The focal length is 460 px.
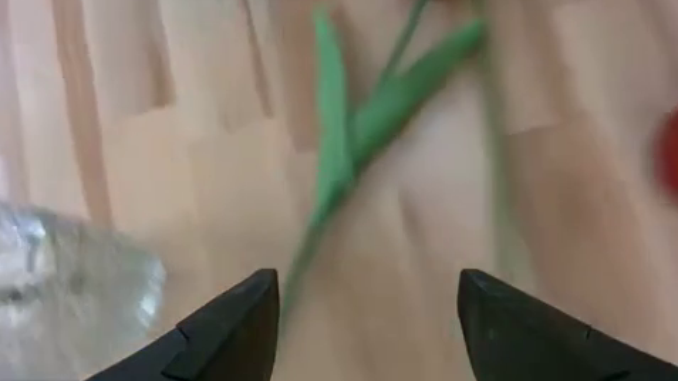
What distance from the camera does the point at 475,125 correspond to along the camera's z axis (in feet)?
0.663

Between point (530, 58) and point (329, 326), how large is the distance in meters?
0.146

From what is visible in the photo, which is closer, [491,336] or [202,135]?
[491,336]

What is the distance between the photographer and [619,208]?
186 mm

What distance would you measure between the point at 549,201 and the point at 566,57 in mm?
64

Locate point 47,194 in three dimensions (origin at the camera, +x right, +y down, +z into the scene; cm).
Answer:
(-14.7, 0.2, 22.8)

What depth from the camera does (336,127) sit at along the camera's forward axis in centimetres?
21.1

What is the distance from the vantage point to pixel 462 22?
0.213m

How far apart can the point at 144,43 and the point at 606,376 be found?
0.245m

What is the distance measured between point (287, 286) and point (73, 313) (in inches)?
3.26

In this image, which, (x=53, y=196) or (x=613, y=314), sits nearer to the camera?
(x=613, y=314)

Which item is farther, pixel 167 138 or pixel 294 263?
pixel 167 138

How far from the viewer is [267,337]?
88 millimetres

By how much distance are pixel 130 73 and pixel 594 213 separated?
22.7 cm

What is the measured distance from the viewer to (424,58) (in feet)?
0.690

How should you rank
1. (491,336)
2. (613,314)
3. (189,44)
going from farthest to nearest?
(189,44)
(613,314)
(491,336)

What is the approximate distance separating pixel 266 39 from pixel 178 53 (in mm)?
46

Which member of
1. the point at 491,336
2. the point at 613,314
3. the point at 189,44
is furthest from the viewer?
the point at 189,44

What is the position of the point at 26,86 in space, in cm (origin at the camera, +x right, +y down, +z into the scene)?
(-16.7, -5.6, 24.4)

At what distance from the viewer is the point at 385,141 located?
0.678 ft

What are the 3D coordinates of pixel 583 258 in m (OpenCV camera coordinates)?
(0.098, 0.027, 0.184)

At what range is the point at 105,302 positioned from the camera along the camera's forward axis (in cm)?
18.1

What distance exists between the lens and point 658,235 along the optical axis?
0.182m
